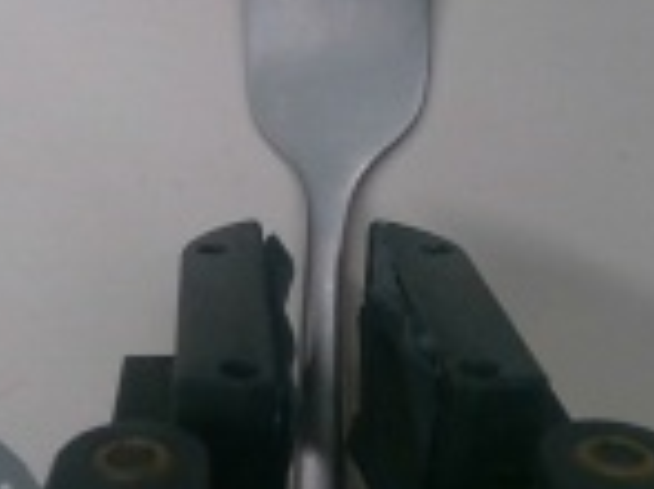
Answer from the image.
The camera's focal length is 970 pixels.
Between pixel (647,446) and the fork @ (335,46), the one lying at greater depth is the fork @ (335,46).
As for pixel (238,295) and pixel (157,171), the farther away is pixel (157,171).
The distance between the lens and pixel (286,126) is 12.7 centimetres.
The vector from pixel (157,171) to pixel (64,406) has a length of 3.5 centimetres.
